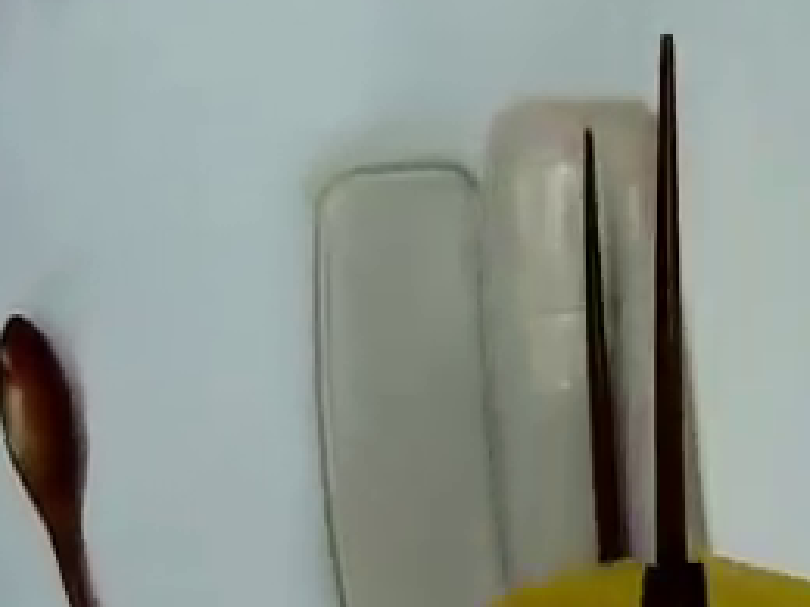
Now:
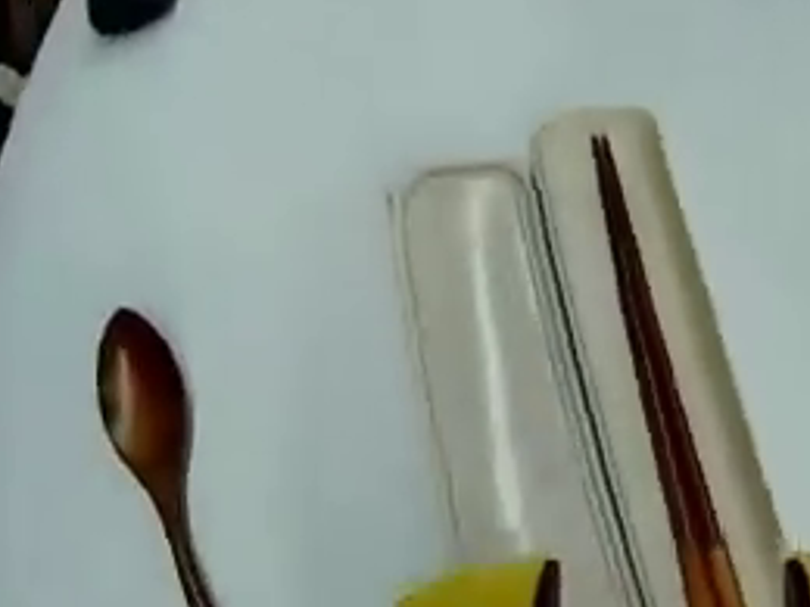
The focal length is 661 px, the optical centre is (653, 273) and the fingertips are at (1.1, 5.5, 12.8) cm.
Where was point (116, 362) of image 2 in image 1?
[9, 371]
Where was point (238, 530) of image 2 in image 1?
[131, 562]
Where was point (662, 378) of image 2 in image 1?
[605, 433]
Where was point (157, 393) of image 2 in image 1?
[46, 413]
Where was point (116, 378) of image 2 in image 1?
[10, 387]
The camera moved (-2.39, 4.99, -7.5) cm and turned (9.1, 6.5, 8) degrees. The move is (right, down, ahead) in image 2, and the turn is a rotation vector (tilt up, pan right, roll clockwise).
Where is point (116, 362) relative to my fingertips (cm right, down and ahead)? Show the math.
In image 1: (9, 371)
Lens distortion: too large to triangulate
Depth: about 17.8 cm
Right of the camera: about -19.4 cm
Down from the camera: about 3.2 cm
From the fingertips = (right, down, depth) - fingertips = (-19.4, 3.2, 17.8) - (1.1, 5.5, 12.8) = (-20.5, -2.3, 5.0) cm
Between the fingers? no
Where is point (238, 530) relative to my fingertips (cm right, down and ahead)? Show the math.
In image 1: (131, 562)
Lens distortion: too large to triangulate
Depth: about 18.5 cm
Right of the camera: about -14.6 cm
Down from the camera: about 9.0 cm
From the fingertips = (right, down, depth) - fingertips = (-14.6, 9.0, 18.5) - (1.1, 5.5, 12.8) = (-15.7, 3.5, 5.7) cm
Between the fingers? no
